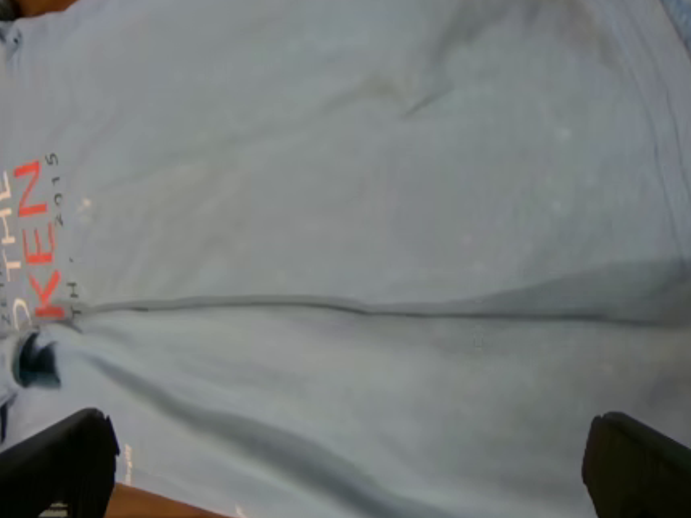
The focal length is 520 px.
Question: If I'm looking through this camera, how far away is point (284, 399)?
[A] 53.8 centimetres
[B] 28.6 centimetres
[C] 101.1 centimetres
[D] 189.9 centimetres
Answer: [B] 28.6 centimetres

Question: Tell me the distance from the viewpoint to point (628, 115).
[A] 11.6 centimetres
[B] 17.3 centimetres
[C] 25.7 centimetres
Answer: [B] 17.3 centimetres

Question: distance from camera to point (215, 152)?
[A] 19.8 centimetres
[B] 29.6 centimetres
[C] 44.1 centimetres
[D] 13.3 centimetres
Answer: [B] 29.6 centimetres

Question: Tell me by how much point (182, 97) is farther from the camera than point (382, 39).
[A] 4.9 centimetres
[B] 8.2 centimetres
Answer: [B] 8.2 centimetres

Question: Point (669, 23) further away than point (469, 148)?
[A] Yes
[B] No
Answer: [B] No

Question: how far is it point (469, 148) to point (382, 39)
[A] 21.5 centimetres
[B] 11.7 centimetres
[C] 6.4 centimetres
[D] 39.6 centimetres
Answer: [C] 6.4 centimetres

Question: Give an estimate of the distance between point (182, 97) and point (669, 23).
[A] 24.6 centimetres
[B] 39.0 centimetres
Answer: [A] 24.6 centimetres

